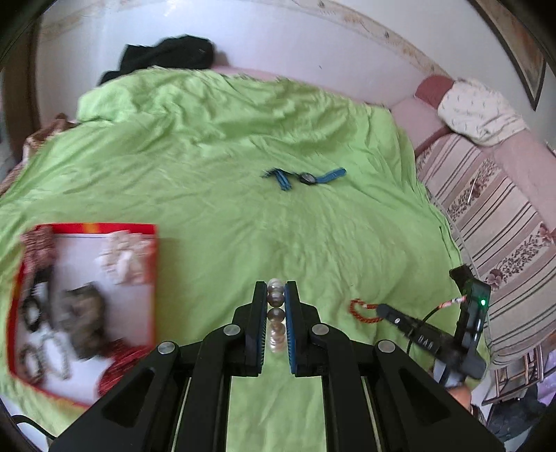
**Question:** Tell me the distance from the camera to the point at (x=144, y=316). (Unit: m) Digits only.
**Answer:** 0.218

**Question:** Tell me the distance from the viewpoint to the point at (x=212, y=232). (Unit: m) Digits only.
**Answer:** 0.340

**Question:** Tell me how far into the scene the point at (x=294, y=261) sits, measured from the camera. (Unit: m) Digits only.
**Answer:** 0.351

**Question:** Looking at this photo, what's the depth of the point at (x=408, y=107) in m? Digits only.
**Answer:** 0.684

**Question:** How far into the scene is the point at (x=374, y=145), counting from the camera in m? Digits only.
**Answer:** 0.543

